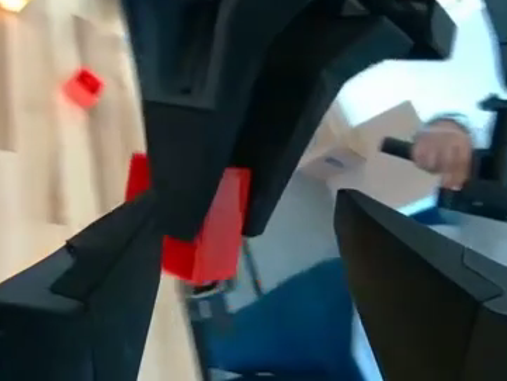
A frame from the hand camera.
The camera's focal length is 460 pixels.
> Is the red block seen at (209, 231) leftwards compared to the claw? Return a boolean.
true
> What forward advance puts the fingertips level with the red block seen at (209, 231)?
0.007 meters
